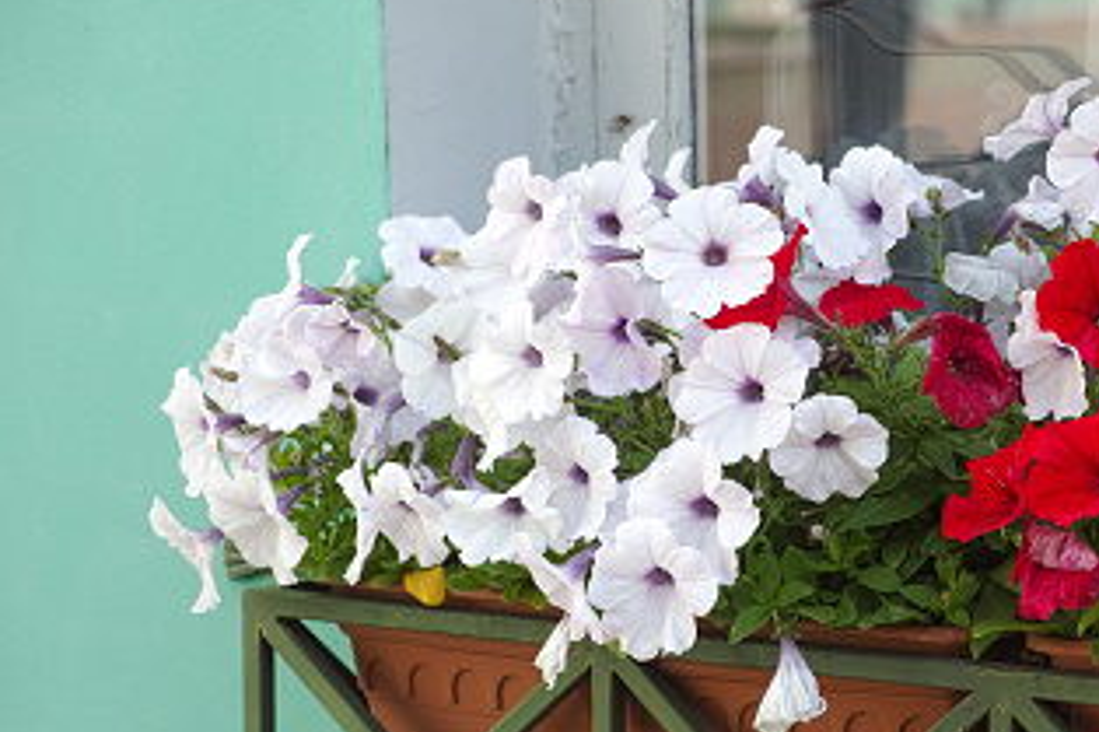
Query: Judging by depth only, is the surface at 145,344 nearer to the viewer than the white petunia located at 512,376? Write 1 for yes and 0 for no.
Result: 0
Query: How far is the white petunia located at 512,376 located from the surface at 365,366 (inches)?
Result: Around 5.5 inches.
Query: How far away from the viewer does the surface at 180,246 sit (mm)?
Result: Around 1920 millimeters.
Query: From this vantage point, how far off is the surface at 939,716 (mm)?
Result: Around 1510 millimeters.
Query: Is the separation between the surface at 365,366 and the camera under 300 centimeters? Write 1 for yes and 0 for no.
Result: 1
